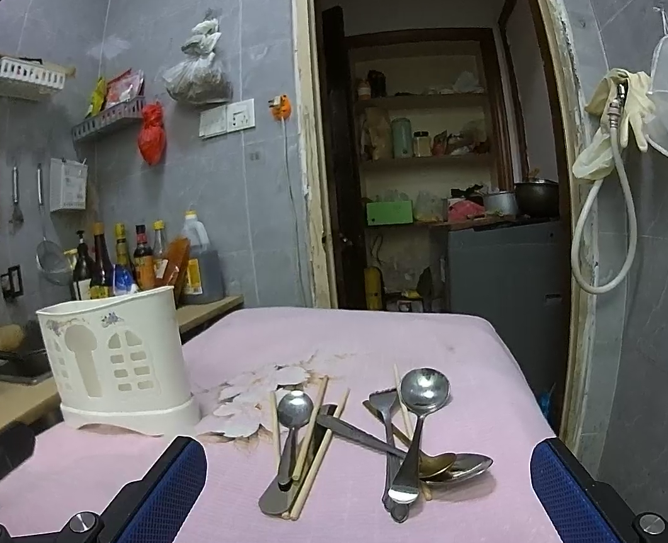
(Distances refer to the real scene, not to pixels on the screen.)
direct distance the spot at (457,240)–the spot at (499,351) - 88.2cm
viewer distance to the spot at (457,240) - 127.3cm
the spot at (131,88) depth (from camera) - 99.8cm
